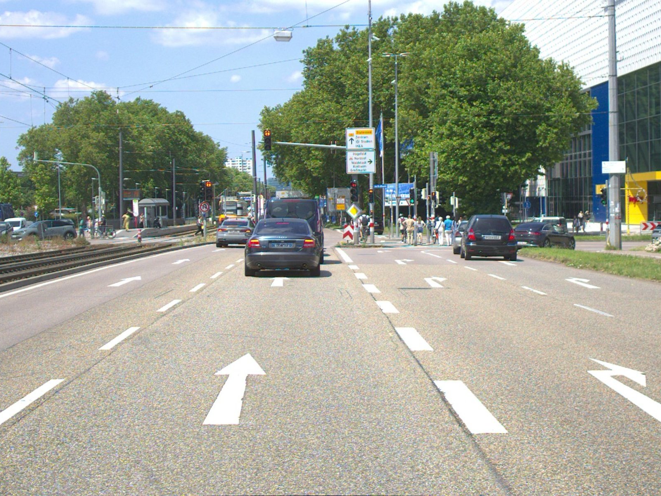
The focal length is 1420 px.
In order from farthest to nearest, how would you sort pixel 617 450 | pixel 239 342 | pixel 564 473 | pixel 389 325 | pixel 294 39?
pixel 294 39, pixel 389 325, pixel 239 342, pixel 617 450, pixel 564 473

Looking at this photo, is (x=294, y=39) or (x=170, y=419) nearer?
(x=170, y=419)

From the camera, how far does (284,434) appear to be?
32.0ft

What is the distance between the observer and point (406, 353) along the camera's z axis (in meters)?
15.2

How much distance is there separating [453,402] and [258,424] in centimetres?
196

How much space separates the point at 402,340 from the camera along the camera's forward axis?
16713mm

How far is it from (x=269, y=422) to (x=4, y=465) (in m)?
2.39

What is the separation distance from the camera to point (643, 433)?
32.1 ft

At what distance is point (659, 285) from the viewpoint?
30.6m

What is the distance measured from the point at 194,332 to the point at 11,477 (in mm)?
9681

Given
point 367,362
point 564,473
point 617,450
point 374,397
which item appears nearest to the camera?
point 564,473

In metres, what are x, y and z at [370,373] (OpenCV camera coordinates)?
(0.38, 1.17, 13.32)

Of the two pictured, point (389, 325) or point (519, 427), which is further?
point (389, 325)

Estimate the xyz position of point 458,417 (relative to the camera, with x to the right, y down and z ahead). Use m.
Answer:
(0.94, 1.23, 10.40)

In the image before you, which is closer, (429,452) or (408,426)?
(429,452)

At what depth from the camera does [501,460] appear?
8.68 metres

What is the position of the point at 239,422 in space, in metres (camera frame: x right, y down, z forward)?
(-0.66, 1.25, 10.22)

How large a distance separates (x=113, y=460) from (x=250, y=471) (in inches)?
36.7

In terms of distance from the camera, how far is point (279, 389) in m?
12.2

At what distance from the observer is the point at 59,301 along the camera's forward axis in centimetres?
2392

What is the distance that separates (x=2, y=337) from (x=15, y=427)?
7603 mm

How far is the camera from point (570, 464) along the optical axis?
855 cm

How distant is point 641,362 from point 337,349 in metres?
3.30
